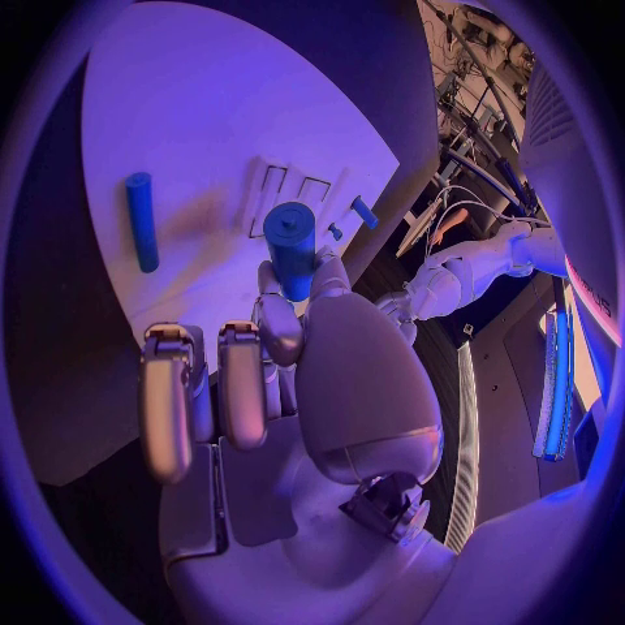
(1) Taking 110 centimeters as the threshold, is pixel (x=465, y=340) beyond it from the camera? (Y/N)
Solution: Y
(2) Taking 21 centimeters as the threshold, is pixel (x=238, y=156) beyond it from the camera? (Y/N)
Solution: N
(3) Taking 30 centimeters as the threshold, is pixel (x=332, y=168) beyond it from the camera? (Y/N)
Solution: N
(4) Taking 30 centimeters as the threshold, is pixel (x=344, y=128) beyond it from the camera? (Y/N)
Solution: N
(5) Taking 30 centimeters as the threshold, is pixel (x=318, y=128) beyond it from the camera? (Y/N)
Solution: N
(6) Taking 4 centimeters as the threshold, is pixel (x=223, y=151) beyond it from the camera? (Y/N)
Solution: Y
